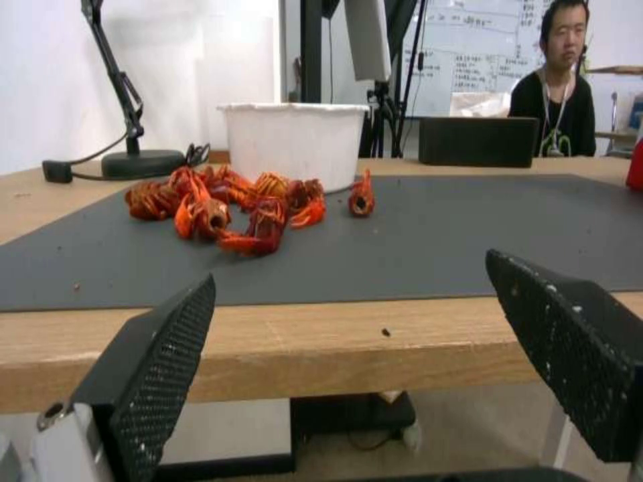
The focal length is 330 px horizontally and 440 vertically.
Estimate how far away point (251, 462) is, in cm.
104.2
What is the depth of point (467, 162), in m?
0.704
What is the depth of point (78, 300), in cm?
20.9
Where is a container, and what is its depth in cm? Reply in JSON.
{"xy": [300, 141], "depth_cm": 41.3}
